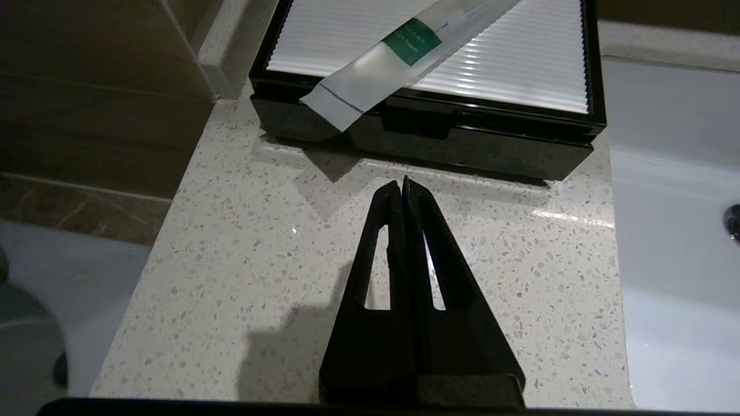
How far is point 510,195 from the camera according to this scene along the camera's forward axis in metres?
0.271

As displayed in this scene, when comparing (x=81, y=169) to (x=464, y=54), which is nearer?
(x=464, y=54)

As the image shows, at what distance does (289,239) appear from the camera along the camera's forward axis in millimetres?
258

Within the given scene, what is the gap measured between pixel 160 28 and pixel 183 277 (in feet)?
0.535

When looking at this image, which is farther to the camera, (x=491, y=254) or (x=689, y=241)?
(x=689, y=241)

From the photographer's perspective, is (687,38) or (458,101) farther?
(687,38)

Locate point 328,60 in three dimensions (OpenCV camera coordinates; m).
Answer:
(-0.026, -0.095, 0.231)

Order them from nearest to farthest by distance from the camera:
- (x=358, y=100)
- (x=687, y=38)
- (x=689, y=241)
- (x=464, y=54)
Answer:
1. (x=358, y=100)
2. (x=464, y=54)
3. (x=687, y=38)
4. (x=689, y=241)

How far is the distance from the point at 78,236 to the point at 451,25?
1.784 feet

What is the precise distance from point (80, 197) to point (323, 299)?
1.719ft

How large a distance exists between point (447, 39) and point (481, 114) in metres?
0.051

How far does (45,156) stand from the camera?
49.6 cm

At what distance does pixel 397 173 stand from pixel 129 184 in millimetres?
446

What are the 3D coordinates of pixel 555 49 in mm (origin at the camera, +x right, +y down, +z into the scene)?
(117, -105, 237)

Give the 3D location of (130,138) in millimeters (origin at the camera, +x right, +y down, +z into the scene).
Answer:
(-256, -81, 396)

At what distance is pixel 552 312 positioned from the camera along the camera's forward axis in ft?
0.782

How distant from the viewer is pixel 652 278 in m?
0.391

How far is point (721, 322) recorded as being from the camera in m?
0.376

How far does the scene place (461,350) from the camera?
0.231 ft

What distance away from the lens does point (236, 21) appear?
0.286m

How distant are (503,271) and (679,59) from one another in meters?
0.270

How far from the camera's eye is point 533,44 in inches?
9.39

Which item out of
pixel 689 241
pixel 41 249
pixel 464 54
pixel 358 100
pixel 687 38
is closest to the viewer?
pixel 358 100
